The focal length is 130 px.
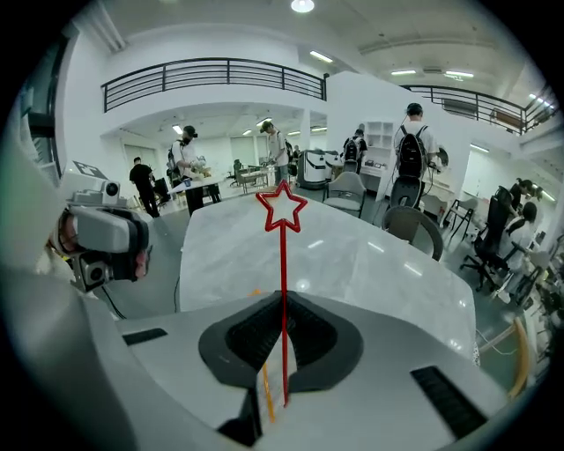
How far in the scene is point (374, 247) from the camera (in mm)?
384

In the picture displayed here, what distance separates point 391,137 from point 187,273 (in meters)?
3.927

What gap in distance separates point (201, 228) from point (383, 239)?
2.413 feet

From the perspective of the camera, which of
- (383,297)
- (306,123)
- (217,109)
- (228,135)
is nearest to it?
(383,297)

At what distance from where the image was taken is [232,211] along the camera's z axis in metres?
0.667

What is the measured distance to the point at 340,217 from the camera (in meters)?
0.573

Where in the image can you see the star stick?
[283,264]

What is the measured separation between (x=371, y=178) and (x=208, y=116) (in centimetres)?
497.9

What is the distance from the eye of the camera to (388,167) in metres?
2.498

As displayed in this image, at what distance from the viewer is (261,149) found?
4893mm

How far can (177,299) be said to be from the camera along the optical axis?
3.491 ft

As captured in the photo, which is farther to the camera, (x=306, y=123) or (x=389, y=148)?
(x=306, y=123)

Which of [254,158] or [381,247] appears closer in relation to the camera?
[381,247]

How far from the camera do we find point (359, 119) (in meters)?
2.615

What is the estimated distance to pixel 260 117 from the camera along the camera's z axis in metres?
3.791

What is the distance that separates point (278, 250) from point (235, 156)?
5.560 metres

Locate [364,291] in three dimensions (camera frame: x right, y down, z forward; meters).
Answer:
(0.185, 0.147, 0.263)

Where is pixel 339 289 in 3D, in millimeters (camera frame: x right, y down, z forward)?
(127, 141, 274)
